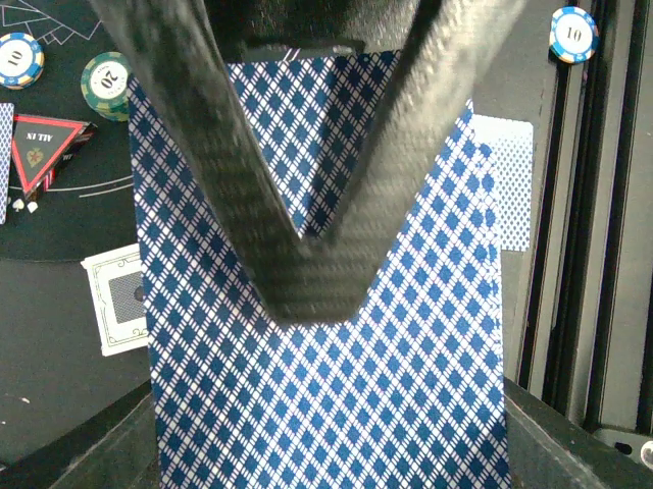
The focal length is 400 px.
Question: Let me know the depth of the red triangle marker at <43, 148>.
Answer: About 27.2cm.

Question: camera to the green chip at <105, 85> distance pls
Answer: 26.2cm, roughly.

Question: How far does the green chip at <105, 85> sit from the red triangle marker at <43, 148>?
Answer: About 6.3cm, straight-line.

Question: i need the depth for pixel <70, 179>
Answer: I'd say 27.9cm.

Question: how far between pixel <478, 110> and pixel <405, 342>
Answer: approx 24.1cm

